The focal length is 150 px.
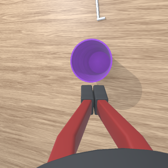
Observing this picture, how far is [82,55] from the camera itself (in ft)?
1.146

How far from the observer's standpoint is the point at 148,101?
1.199 feet

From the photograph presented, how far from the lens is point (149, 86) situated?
0.361 meters

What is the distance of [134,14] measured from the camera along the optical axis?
13.94 inches

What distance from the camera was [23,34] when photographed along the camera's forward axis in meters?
0.455

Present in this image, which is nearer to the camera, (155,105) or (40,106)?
(155,105)

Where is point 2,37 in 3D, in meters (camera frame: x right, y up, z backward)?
(-0.273, 0.155, -0.482)

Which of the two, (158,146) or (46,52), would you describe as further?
(46,52)

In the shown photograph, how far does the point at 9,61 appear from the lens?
1.585 ft

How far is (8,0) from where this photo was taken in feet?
1.504

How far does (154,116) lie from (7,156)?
52.2 centimetres

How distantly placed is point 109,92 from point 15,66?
0.316 metres

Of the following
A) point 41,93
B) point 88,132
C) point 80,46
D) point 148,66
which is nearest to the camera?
point 80,46

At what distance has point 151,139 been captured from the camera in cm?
37.3

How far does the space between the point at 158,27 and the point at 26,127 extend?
0.487 metres

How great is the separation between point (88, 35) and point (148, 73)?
184 mm

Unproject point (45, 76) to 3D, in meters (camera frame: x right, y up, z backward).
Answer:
(-0.120, 0.024, -0.447)
